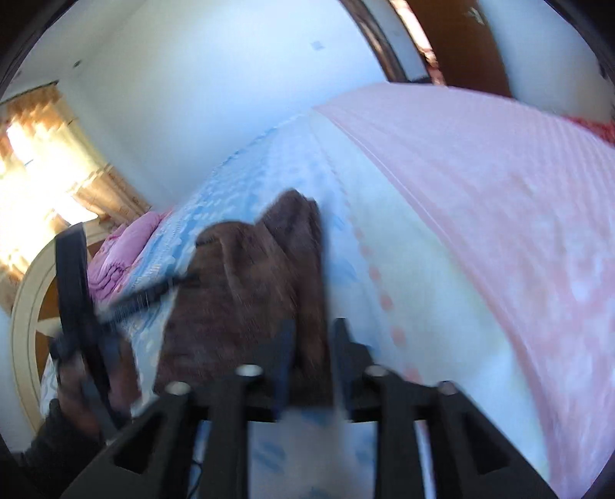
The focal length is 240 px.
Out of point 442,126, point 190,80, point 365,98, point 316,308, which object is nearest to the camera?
point 316,308

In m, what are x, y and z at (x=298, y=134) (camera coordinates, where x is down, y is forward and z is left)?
(-0.440, 0.716, 0.044)

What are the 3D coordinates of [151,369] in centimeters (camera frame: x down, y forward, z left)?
(17.7, 29.3, 26.4)

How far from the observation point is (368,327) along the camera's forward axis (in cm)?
17.8

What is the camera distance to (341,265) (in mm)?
233

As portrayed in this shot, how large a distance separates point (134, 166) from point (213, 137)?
2.778ft

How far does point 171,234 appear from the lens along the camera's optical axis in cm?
75.7

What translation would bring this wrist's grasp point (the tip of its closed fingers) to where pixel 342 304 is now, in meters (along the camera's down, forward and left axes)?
(0.000, 0.074, -0.027)

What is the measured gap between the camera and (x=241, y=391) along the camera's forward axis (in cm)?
6.7

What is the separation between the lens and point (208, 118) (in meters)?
1.714

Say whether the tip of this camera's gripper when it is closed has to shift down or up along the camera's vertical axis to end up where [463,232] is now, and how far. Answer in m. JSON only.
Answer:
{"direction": "up", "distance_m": 0.064}

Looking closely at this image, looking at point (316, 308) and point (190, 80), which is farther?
point (190, 80)

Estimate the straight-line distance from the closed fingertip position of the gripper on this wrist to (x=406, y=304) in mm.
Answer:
87

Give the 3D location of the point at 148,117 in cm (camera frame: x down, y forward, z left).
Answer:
(-139.5, 150.9, 155.9)

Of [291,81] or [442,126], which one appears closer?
[442,126]

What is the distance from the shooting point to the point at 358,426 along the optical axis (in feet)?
0.434

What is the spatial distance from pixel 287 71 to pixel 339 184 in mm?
2016

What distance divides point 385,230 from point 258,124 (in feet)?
6.935

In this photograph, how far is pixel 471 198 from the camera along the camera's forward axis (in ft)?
0.649

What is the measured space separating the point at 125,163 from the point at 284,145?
1907 mm

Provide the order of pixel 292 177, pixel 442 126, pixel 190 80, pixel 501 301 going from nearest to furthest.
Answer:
pixel 501 301, pixel 442 126, pixel 292 177, pixel 190 80

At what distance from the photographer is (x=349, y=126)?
51.4 cm

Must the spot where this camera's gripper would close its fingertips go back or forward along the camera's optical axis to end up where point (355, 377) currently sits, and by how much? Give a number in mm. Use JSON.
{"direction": "back", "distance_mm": 52}

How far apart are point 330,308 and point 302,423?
10.4 centimetres

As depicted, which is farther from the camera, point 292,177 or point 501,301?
point 292,177

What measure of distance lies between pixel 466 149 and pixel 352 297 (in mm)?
266

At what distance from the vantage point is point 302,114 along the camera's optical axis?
101.5 cm
